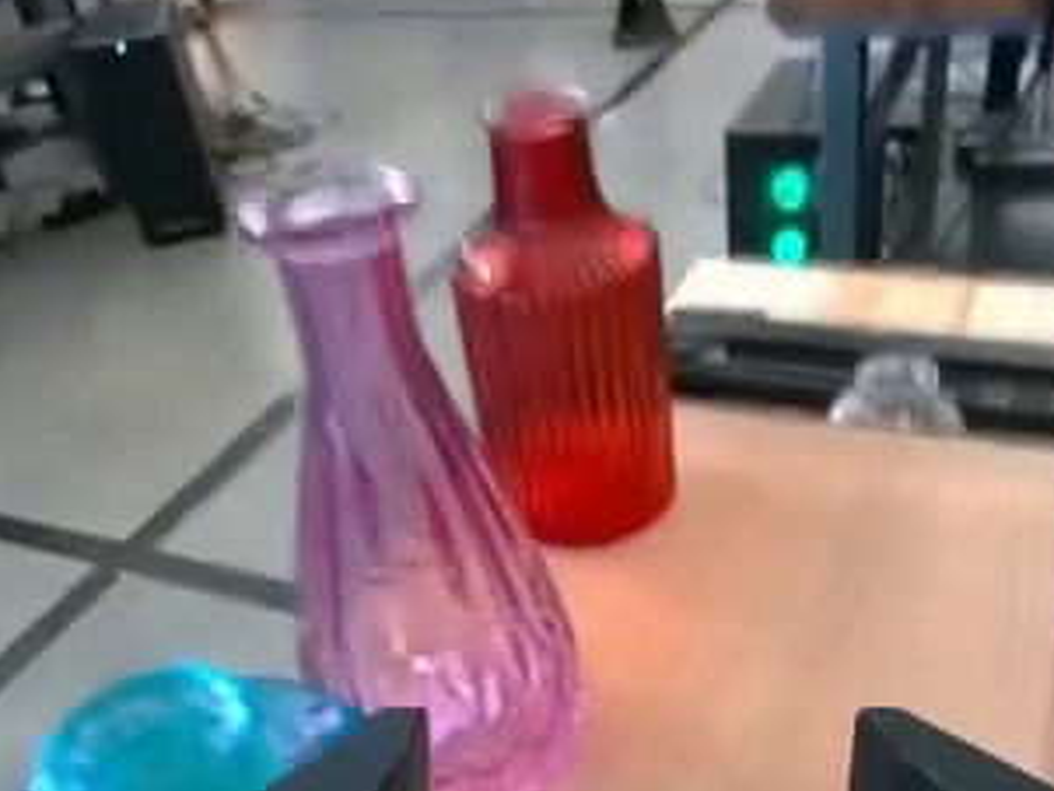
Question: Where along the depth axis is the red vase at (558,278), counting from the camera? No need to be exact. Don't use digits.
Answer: Twelve inches

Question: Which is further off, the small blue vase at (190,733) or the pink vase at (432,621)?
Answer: The pink vase

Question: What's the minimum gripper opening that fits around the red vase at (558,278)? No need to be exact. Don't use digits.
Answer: Two inches

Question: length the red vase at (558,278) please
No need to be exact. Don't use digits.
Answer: Five inches

